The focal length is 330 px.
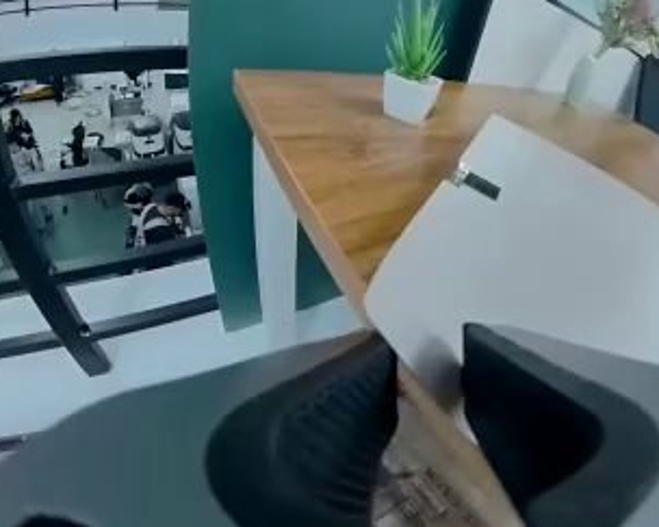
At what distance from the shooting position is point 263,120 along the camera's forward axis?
26.8 centimetres

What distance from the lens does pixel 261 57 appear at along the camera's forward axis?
38.2 cm

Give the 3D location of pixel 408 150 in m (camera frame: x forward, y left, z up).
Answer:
(0.265, -0.066, 0.096)

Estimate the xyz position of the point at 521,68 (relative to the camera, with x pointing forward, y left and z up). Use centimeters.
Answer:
(50.4, -38.1, 39.2)

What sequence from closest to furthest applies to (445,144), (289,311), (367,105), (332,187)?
(332,187), (445,144), (367,105), (289,311)

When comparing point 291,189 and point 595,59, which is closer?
point 291,189

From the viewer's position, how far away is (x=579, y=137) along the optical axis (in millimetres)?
369

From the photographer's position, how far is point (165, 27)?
4817 mm

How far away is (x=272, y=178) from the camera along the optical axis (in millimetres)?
411

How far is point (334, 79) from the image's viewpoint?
37.2 cm

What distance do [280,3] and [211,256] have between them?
1.405 feet

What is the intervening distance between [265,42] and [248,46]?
0.076 feet

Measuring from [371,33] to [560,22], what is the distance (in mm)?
461

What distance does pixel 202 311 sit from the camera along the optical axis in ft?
2.732

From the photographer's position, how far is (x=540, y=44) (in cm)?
47.4

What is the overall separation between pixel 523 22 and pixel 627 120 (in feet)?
1.570

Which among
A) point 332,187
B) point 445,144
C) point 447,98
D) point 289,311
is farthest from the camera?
point 289,311

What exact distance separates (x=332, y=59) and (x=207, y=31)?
0.588 feet

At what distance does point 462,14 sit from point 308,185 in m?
0.494

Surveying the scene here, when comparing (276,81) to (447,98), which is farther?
(447,98)

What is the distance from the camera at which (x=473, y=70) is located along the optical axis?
46.7 cm

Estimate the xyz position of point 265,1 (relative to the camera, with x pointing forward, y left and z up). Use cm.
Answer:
(33.0, 10.1, 31.0)

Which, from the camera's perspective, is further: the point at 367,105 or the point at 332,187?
the point at 367,105
